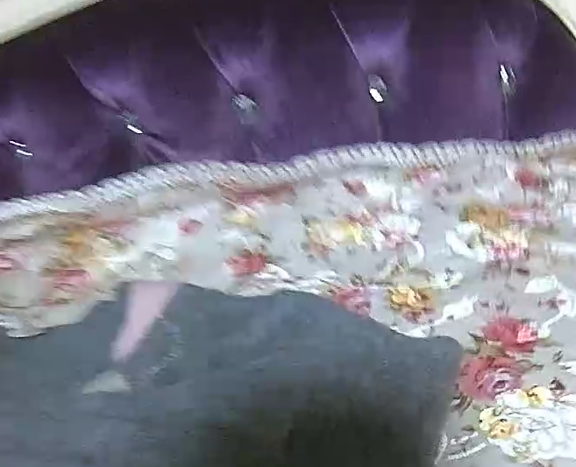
1. please estimate depth for the spot at <354, 29>
Measure in millimetres. Answer in a sentence.
That's 451mm.
2. distance from camera to the spot at <169, 279>, in millimetres? Tell me briefly.
About 352mm from the camera.
3. Compute the depth of the spot at <170, 283> in camera coordinates. Measure in millimetres. Tell me briefly.
Maybe 317mm.
4. In terms of depth, which comes first from the camera: the spot at <173, 449> or the spot at <224, 142>? Answer in a sentence.
I'd say the spot at <173, 449>.
5. Which of the spot at <182, 439> and the spot at <63, 343> is at the front, depth-wise? Answer in a sentence.
The spot at <182, 439> sits closer.
